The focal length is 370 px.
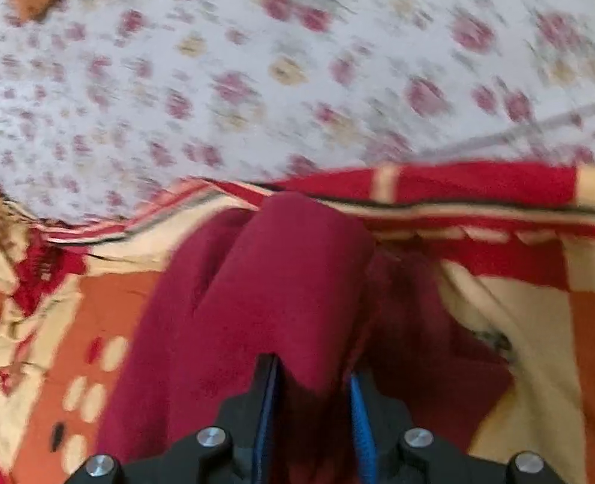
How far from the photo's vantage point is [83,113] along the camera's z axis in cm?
38.5

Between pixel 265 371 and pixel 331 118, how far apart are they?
0.221 meters

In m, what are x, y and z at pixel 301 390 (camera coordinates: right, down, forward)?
(0.001, 0.040, 0.094)

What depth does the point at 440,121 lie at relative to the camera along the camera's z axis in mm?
237

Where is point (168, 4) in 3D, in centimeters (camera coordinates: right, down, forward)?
(-11.9, -22.1, 27.3)

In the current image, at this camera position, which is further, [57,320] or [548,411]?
[57,320]

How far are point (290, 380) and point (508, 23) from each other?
0.254m

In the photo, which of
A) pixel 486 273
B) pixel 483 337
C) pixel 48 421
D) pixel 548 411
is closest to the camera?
pixel 548 411

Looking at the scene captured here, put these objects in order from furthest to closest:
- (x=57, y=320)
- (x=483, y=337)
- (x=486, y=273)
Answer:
(x=57, y=320), (x=486, y=273), (x=483, y=337)

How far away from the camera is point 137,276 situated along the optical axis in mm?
376

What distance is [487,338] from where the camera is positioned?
0.591ft

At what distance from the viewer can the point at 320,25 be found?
0.241 m

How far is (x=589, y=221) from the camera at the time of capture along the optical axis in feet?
0.640

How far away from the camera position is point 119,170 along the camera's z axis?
0.391m

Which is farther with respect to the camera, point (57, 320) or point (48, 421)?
point (57, 320)

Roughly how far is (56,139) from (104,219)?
14.9 centimetres

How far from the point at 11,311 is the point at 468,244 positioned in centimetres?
64.5

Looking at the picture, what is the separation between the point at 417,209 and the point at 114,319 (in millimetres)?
305

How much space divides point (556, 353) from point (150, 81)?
39.5cm

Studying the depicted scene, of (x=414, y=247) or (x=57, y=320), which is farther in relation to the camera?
(x=57, y=320)

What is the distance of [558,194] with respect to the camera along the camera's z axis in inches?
8.12

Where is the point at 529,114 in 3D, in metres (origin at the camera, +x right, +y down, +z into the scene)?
(0.157, -0.091, 0.205)

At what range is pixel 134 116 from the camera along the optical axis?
34.5 centimetres
